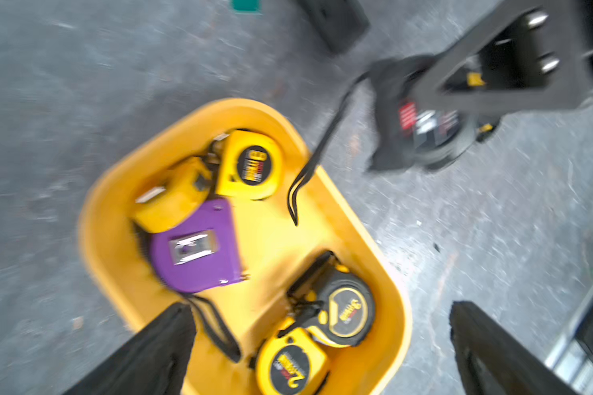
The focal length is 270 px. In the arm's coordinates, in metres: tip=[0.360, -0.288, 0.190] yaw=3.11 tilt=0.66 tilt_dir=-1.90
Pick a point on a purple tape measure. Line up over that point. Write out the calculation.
Purple tape measure: pixel (195, 252)
Going straight down, the gripper lands at: (275, 253)
Error right in the picture: about -0.068 m
Error up in the picture: about 0.007 m
Picture right, in the arm's axes = (cos(yaw), sin(yaw)) = (cos(3.11), sin(3.11)) = (-1.000, 0.032)
Picture up, in the arm's axes = (-sin(yaw), cos(yaw)) = (-0.032, -1.000)
Move = error right * picture right + error up * picture up = -0.068 * (-1.000, 0.032) + 0.007 * (-0.032, -1.000) = (0.068, -0.009) m
Goal = tip + move = (0.360, -0.288) + (0.068, -0.009) = (0.428, -0.297) m
Length of the move = sqrt(0.068^2 + (-0.009)^2) = 0.069 m
Already lined up (within 0.02 m)? 0.069 >= 0.02, so no
